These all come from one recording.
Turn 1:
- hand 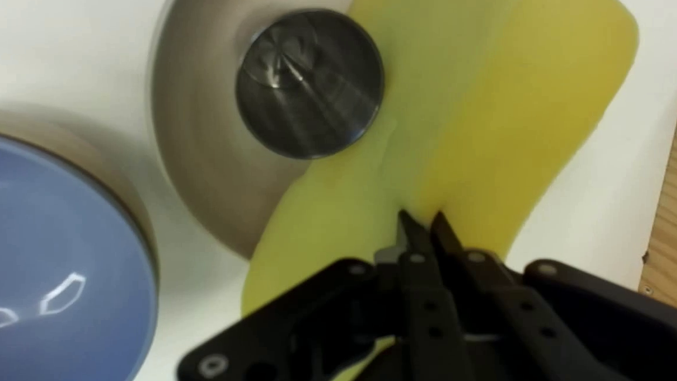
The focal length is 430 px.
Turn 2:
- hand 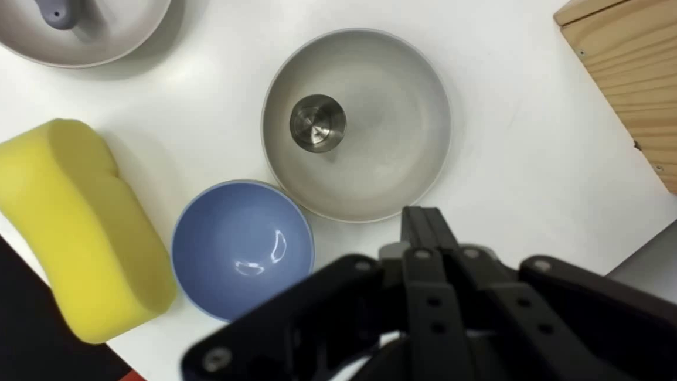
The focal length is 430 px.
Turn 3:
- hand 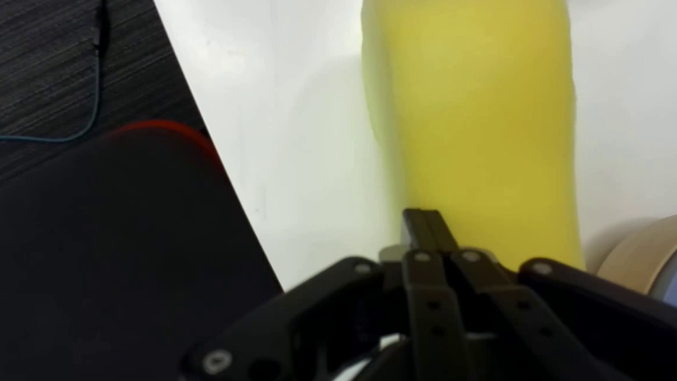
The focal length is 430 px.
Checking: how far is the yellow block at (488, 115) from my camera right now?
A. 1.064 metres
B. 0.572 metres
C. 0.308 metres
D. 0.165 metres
D
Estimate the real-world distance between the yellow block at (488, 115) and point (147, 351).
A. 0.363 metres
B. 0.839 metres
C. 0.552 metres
C
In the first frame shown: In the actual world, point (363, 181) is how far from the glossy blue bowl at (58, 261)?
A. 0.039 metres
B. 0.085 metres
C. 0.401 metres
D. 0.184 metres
D
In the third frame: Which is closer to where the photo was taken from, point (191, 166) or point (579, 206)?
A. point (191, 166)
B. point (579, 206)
B
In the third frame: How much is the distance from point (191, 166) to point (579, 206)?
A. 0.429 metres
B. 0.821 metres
A
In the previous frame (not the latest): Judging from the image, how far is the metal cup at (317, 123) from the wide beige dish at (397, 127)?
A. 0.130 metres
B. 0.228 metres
A
